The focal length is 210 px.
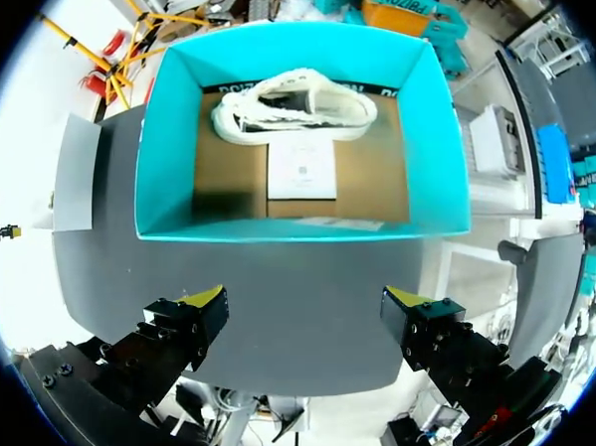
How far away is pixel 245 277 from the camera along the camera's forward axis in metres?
0.356

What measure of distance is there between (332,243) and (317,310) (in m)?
0.125

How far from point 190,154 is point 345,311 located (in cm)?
39.6

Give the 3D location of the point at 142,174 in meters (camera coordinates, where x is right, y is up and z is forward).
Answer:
(-0.193, 0.058, 0.205)

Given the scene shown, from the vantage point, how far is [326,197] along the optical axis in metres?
0.347

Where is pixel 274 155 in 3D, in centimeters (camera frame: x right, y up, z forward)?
(-4.1, 11.5, 34.6)

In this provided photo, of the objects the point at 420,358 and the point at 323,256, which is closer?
the point at 420,358

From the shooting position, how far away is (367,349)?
1.173 ft

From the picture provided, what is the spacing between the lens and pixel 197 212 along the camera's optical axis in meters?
0.350

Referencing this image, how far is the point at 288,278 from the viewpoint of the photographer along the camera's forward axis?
13.95 inches

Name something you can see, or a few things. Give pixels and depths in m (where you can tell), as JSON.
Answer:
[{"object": "white paper card", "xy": [301, 169], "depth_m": 0.346}, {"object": "teal box", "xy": [299, 229]}]

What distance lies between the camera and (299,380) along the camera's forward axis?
36.4cm

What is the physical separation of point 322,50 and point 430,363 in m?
0.356

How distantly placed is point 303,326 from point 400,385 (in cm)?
148.7

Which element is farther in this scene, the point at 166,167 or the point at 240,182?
the point at 240,182

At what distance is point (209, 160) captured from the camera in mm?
345

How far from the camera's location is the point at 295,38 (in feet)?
0.685

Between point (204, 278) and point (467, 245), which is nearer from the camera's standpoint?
point (204, 278)
